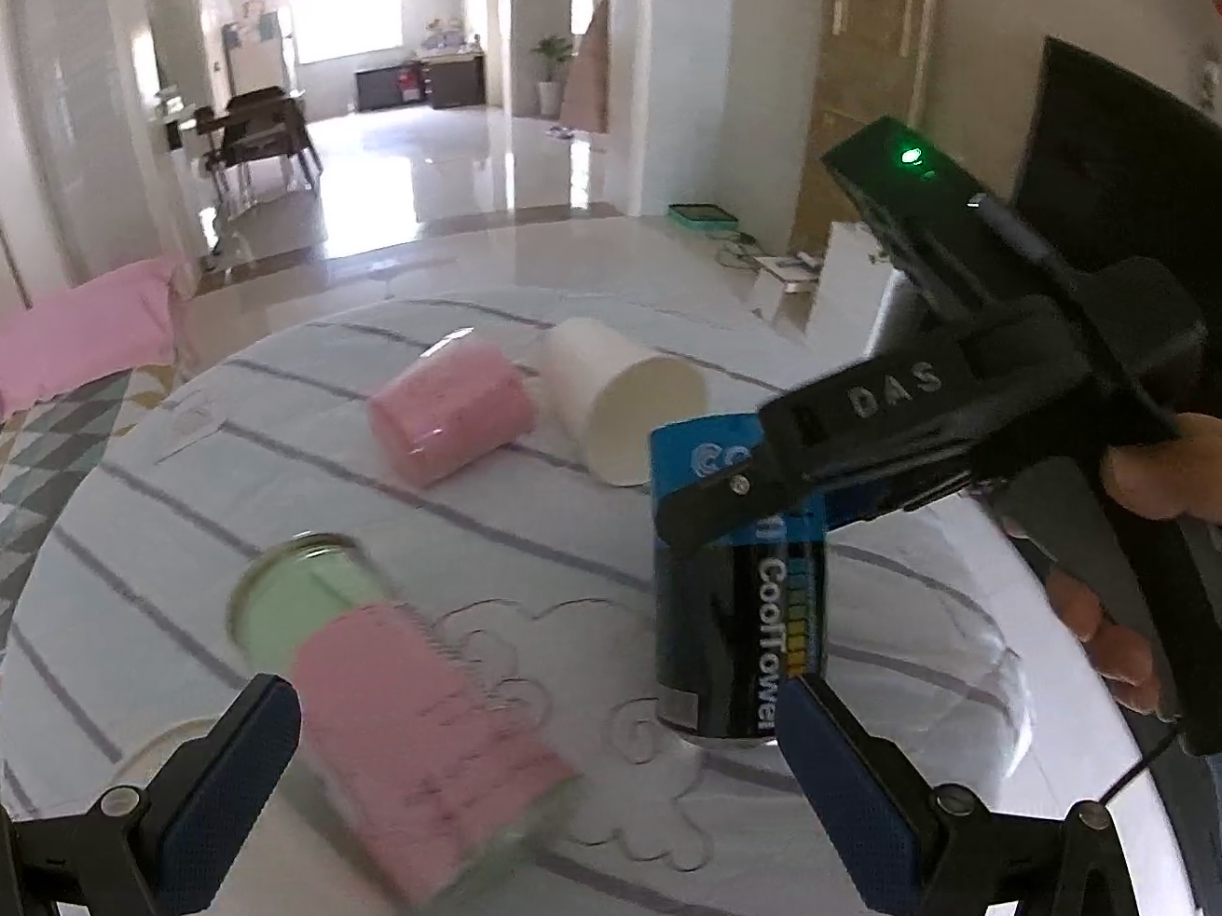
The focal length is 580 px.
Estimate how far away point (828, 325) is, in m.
1.634
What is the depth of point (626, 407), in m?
0.269
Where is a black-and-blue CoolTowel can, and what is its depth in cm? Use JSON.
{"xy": [740, 612], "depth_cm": 15.7}
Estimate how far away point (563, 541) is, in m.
0.274
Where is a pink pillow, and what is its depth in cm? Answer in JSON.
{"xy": [108, 326], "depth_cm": 98.2}
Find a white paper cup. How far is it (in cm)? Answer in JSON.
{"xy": [616, 389], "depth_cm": 26.0}
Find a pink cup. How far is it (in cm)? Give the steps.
Position in the image: (465, 402)
Endpoints: (382, 446), (517, 369)
Span in the image = √((517 − 382)² + (446 − 369)²) = 155 px
Physical span ≈ 7.8 cm
Distance = focal length × physical span ÷ span in the image = 580 × 7.8 ÷ 155 = 29.2 cm
